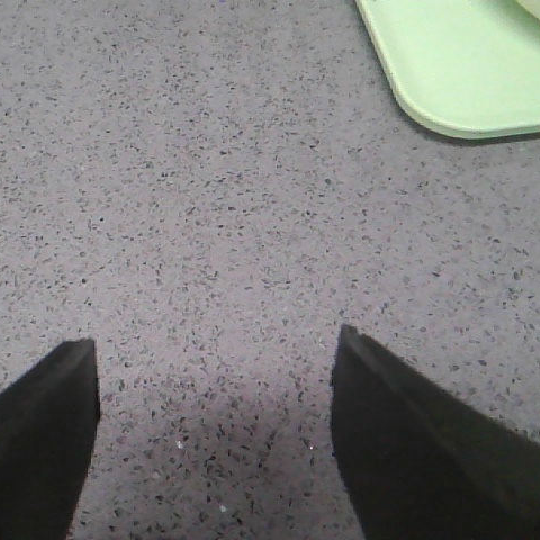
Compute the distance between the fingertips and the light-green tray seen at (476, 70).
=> About 26.6 cm straight-line.
